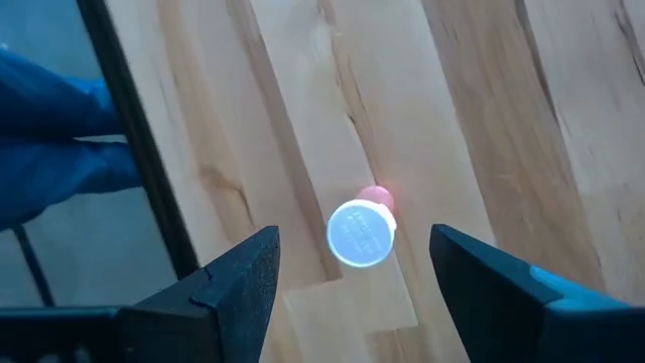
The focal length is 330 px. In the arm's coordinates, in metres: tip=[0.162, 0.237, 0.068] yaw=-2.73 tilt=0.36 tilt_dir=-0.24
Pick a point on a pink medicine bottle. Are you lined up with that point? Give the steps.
Pink medicine bottle: pixel (360, 234)
Spot straight below the gripper: (370, 224)
Offset right in the picture ≈ -0.004 m
Offset up in the picture ≈ -0.004 m
Picture right, in the arm's axes = (cos(yaw), sin(yaw)) = (cos(-2.73), sin(-2.73)) = (-0.916, -0.400)
Picture up, in the arm's axes = (-sin(yaw), cos(yaw)) = (0.400, -0.916)
Move = offset right × picture right + offset up × picture up = -0.004 × (-0.916, -0.400) + (-0.004) × (0.400, -0.916) = (0.002, 0.005) m
New position = tip + move = (0.162, 0.237) + (0.002, 0.005) = (0.164, 0.242) m
Distance to move = √(0.002² + 0.005²) = 0.005 m
Lined up (within 0.02 m)? 0.005 < 0.02, so yes
